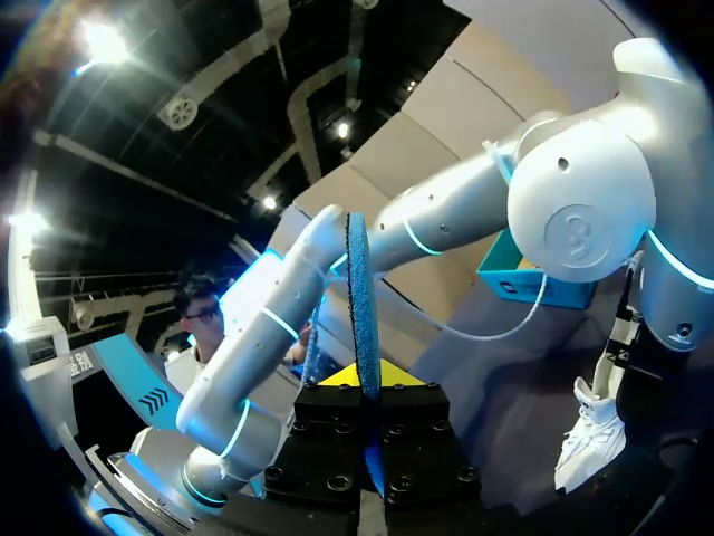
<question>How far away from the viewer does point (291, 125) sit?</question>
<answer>approximately 404.7 cm</answer>
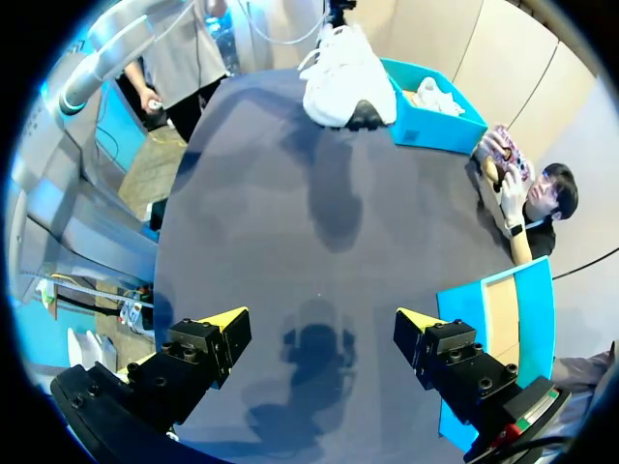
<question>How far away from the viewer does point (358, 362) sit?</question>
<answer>approximately 32.6 cm</answer>
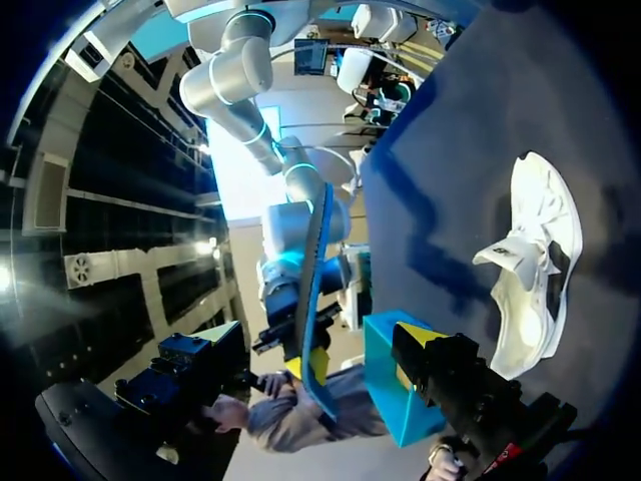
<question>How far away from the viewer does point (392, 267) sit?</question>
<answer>approximately 76.5 cm</answer>
